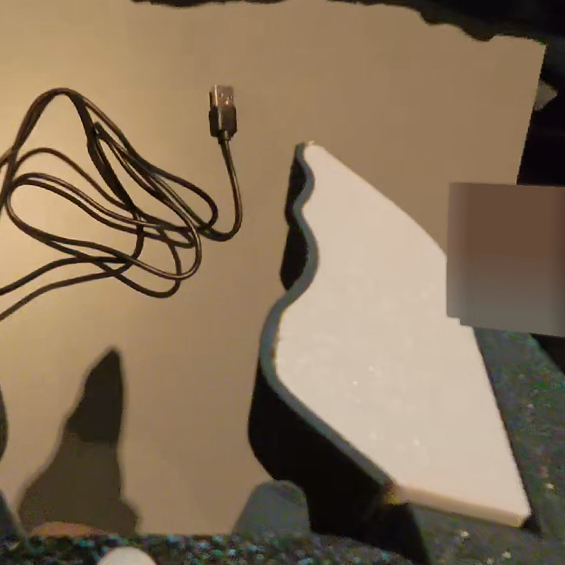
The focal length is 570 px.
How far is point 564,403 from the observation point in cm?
8.6

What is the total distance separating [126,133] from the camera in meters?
0.294

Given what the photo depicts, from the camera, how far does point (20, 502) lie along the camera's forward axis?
0.819ft

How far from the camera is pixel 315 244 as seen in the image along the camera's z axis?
102 millimetres

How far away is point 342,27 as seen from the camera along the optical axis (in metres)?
0.380

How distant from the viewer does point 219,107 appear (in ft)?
1.039

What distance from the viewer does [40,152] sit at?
10.58 inches
